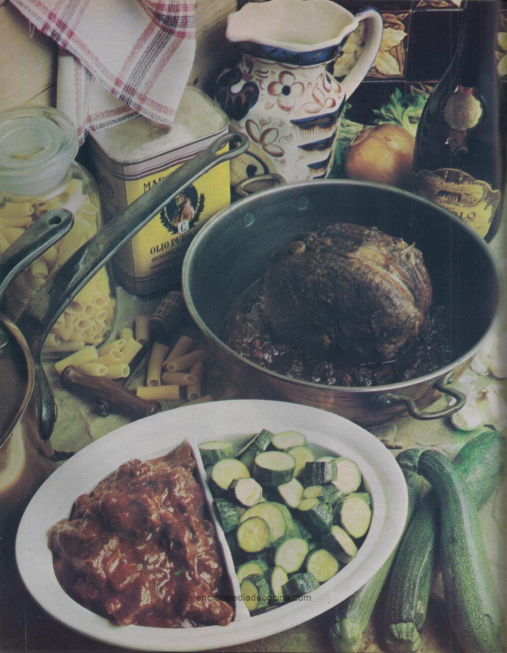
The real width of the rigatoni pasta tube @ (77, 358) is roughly 13mm.
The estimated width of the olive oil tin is 130mm.
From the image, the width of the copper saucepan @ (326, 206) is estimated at 305mm.
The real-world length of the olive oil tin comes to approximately 204mm.
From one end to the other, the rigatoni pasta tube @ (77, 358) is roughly 42mm.
